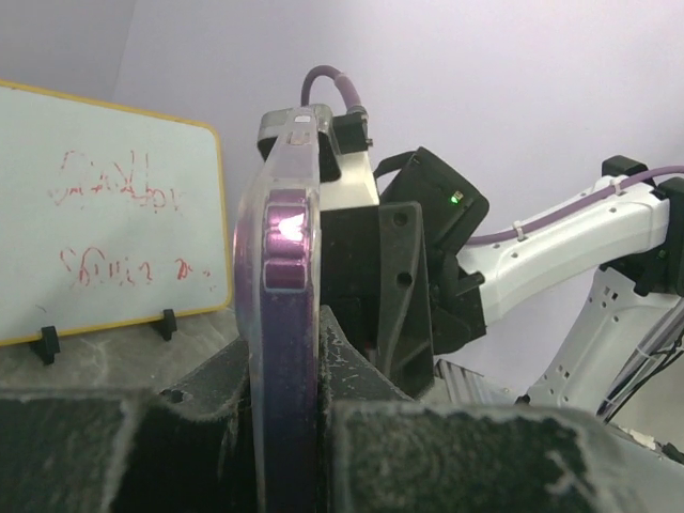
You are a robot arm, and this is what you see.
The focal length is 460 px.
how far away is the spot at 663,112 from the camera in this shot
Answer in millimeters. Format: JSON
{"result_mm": 728}
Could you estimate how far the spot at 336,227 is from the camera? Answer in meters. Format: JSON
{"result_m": 0.258}
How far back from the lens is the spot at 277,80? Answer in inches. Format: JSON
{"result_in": 28.2}
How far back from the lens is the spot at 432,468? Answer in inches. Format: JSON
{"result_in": 1.3}
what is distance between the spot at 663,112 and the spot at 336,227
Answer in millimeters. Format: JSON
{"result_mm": 713}
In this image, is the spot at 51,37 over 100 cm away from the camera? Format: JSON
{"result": false}
